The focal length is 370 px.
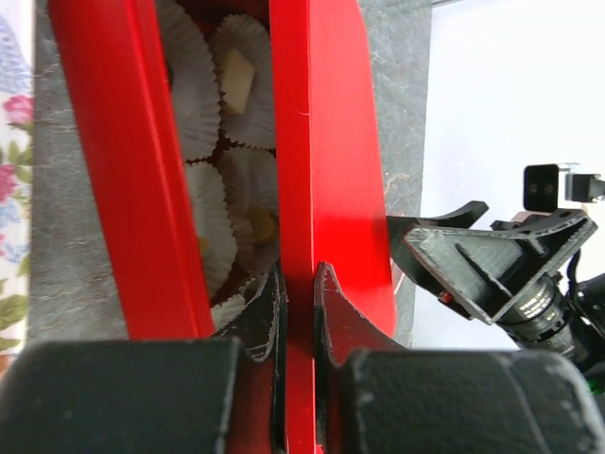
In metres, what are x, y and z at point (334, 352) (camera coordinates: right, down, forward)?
(0.005, 0.023, 0.068)

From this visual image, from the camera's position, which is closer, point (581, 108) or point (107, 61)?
point (107, 61)

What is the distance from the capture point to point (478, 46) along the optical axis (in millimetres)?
692

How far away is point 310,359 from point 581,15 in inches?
30.76

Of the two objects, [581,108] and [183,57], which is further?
[581,108]

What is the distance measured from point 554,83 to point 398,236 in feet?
1.701

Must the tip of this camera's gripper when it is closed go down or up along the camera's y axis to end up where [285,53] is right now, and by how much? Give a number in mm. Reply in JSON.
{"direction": "up", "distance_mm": 68}

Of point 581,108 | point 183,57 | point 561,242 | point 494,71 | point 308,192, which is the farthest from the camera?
point 494,71

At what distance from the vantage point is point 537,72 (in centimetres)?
64.2

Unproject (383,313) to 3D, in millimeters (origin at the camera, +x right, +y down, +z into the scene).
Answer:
(60, 68, 297)

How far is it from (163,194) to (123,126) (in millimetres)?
33

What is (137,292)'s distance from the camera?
0.596 ft

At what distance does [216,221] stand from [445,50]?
2.230 feet

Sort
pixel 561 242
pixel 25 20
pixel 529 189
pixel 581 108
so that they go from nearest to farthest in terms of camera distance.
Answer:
1. pixel 25 20
2. pixel 561 242
3. pixel 529 189
4. pixel 581 108

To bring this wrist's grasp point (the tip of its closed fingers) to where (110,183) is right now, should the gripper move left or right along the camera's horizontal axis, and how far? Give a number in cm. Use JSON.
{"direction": "left", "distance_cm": 8.9}

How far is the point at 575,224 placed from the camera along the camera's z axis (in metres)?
0.249

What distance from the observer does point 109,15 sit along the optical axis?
141 mm

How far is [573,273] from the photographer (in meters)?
0.286

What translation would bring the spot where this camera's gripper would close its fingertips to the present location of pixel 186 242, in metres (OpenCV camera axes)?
(-0.051, -0.012, 0.013)

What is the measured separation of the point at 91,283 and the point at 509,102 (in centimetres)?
71.8

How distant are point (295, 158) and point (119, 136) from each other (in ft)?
0.296

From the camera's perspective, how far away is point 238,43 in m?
0.237

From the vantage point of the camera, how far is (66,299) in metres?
0.169

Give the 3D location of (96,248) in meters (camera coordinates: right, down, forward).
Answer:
(-0.104, 0.010, 0.180)

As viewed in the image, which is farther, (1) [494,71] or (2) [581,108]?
(1) [494,71]

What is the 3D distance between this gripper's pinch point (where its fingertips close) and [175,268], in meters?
0.059

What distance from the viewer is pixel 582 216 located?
24.6 centimetres
